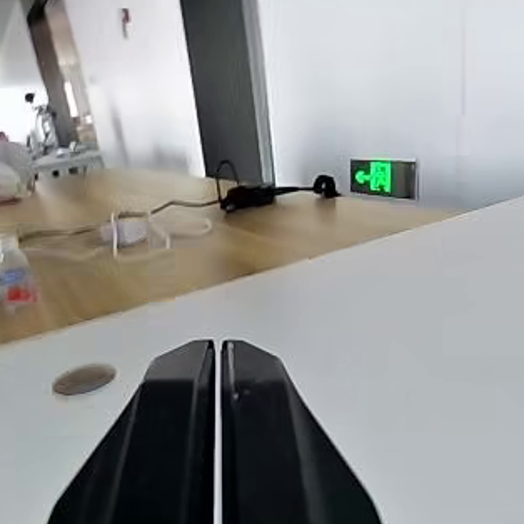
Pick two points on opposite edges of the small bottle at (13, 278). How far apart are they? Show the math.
Real size ≈ 7.9 cm
Edges: (3, 234), (20, 305)
Size in pixels = √((20 − 3)² + (305 − 234)²) = 73 px
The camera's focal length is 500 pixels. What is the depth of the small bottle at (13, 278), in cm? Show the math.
Depth = focal length × real size ÷ size in pixels = 500 × 7.9 ÷ 73 = 54.1 cm
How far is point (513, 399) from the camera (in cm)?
29.8
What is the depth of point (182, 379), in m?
0.076
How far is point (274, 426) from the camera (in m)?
0.067
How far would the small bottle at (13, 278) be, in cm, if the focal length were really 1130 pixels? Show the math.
Depth = focal length × real size ÷ size in pixels = 1130 × 7.9 ÷ 73 = 122.3 cm
